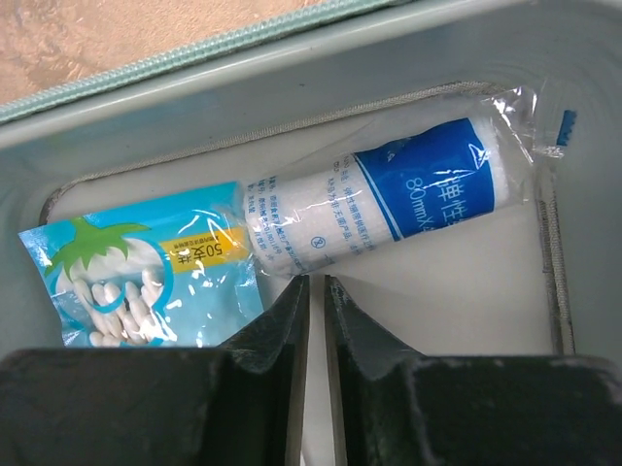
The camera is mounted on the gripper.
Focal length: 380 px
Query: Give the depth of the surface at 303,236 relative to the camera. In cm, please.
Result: about 12.3 cm
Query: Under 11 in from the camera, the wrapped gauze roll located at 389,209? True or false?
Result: true
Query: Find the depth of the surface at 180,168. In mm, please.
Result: about 156 mm
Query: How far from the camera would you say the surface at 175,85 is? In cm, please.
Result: about 7.5 cm
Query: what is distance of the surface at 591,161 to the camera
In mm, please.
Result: about 107 mm
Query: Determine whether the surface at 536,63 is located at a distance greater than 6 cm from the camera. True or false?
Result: true
